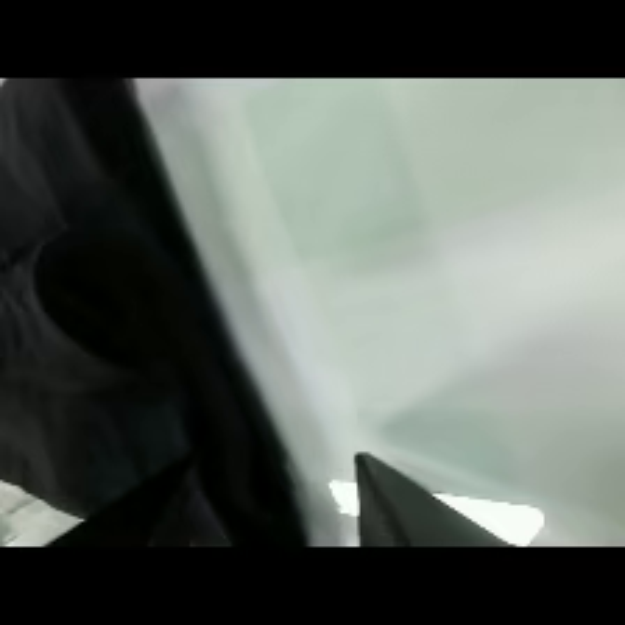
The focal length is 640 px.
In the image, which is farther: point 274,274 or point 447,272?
point 274,274

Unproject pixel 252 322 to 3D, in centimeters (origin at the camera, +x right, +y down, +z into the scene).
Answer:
(-0.6, -0.8, 19.2)

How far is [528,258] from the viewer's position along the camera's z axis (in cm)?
12.0

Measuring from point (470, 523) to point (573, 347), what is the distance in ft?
0.150

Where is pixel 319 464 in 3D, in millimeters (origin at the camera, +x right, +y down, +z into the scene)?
(15, 37, 201)

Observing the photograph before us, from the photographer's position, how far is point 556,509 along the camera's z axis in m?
0.142

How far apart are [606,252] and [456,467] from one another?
0.223 feet

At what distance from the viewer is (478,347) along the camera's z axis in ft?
0.450

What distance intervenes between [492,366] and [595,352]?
22 millimetres

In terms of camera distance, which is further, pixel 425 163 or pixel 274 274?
pixel 274 274

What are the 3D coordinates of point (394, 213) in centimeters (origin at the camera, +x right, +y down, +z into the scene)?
(2.6, -2.9, 13.7)

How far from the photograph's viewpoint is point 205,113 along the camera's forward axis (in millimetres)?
165

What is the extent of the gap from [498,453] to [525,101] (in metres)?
0.077

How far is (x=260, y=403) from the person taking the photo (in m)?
0.207

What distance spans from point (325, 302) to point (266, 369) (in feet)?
0.131

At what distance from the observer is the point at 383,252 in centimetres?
14.4

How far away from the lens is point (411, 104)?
12.3cm

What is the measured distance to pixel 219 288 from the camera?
19.6 cm

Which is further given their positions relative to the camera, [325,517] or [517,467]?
[325,517]

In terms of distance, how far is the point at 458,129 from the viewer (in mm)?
119

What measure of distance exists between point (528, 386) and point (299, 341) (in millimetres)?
66
